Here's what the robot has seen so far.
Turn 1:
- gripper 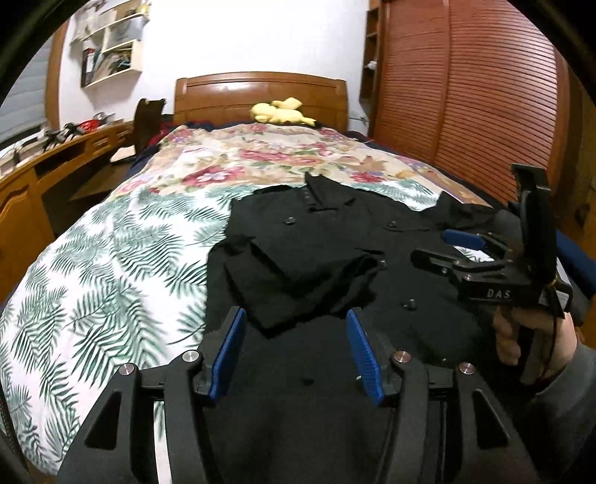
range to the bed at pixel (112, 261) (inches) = 11.6
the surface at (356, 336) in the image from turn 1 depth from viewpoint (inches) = 3.8
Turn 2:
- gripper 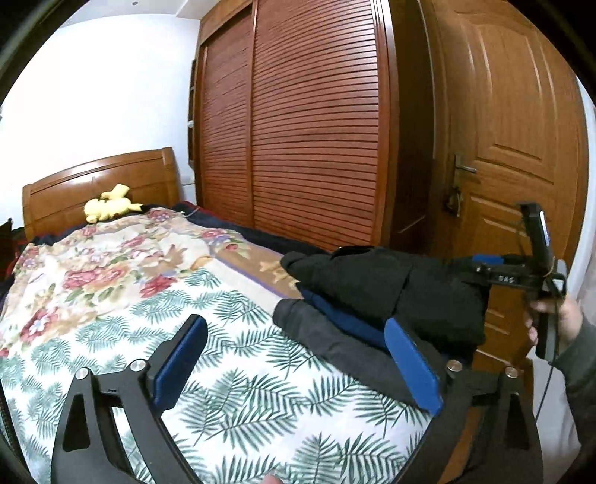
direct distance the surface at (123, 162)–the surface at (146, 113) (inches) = 15.6
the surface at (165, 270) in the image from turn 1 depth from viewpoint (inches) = 11.8
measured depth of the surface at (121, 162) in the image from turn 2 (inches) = 48.8
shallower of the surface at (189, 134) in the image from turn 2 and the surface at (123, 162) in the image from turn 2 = surface at (123, 162) in the image from turn 2
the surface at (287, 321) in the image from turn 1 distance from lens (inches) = 9.3
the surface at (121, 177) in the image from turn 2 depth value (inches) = 49.5
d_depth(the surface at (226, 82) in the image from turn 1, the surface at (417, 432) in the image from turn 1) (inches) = 54.1
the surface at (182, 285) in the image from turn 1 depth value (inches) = 11.0
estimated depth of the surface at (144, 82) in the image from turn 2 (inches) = 43.1
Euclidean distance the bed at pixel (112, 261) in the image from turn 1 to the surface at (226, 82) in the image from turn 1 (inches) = 69.6
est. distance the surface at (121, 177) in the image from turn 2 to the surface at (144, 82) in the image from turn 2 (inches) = 29.3
